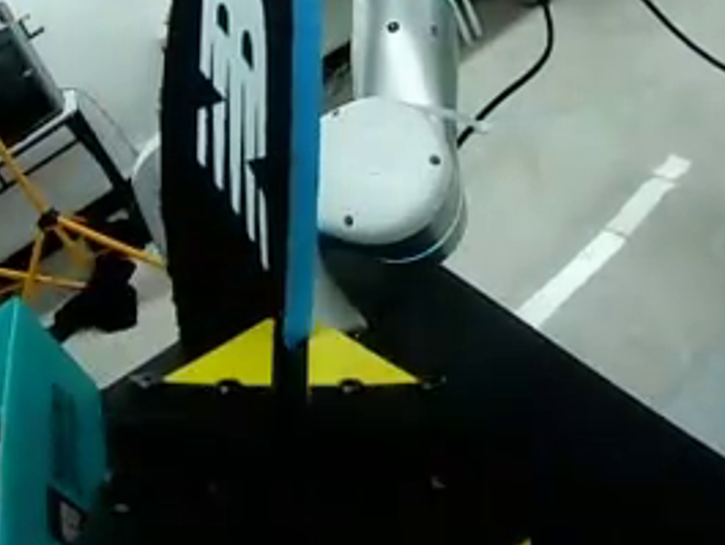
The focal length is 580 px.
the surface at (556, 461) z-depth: 15.5 inches
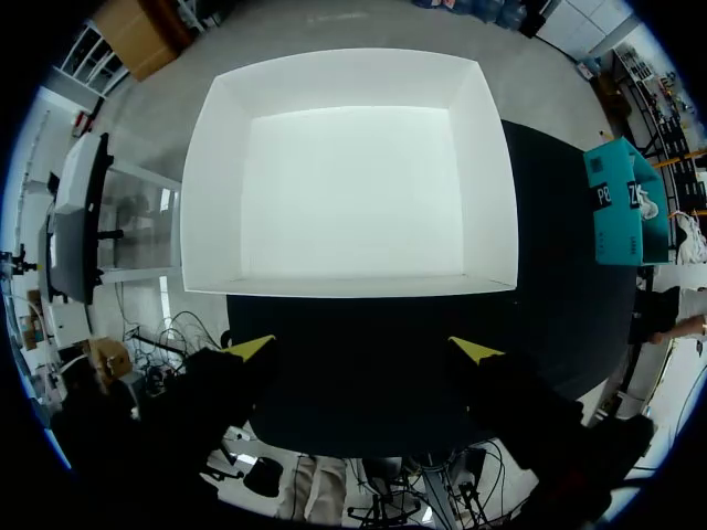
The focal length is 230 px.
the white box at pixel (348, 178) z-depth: 13.7 inches
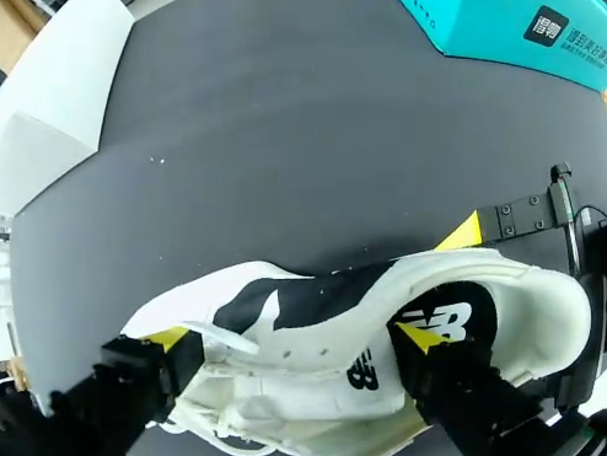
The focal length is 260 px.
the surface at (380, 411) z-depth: 3.5 inches
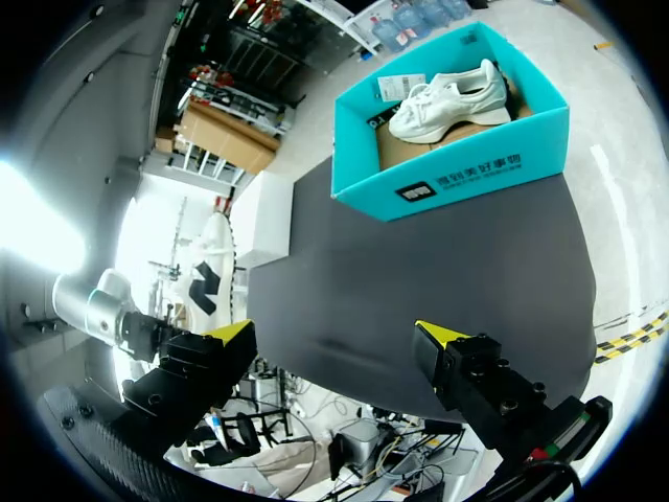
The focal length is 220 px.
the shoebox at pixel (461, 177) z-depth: 11.1 inches
